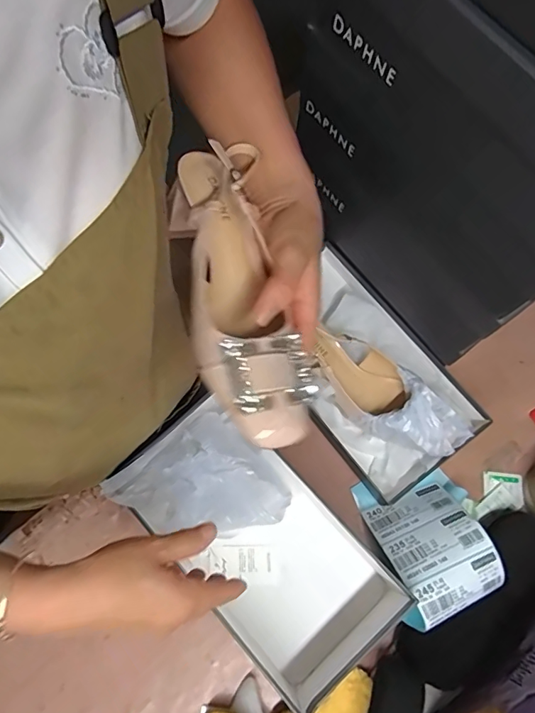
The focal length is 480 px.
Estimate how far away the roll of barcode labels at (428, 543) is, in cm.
52.0
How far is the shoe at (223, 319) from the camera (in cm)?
34.5
